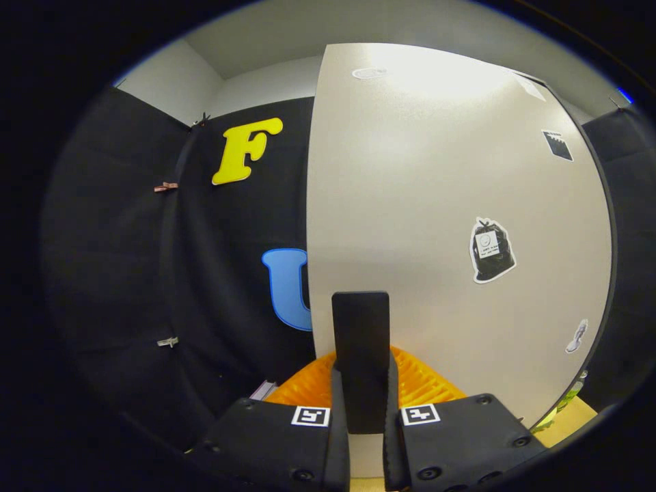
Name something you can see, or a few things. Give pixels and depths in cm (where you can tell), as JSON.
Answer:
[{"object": "beige shoe cabinet door", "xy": [443, 205], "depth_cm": 17.1}, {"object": "dark upright handle", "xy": [361, 342]}]

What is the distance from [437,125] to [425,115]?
0.059 ft

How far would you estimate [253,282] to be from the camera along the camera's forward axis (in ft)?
2.487

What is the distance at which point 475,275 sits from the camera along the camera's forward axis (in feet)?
0.531

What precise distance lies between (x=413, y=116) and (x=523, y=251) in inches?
7.43

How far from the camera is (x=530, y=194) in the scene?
0.502 feet

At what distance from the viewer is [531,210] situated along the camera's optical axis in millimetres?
152

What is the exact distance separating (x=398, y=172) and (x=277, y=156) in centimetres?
70.3

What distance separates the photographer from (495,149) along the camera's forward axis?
161 millimetres

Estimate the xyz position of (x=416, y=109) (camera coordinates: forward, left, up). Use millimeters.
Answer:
(178, -83, 165)

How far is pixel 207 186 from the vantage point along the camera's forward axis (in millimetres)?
819

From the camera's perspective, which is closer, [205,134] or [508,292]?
[508,292]

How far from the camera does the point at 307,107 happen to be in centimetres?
75.0

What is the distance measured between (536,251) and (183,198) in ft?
3.635

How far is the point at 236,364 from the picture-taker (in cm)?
69.4

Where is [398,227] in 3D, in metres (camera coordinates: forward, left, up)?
(0.176, -0.056, 0.017)

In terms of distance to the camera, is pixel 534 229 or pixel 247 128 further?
pixel 247 128

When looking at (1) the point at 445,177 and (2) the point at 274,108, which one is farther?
(2) the point at 274,108
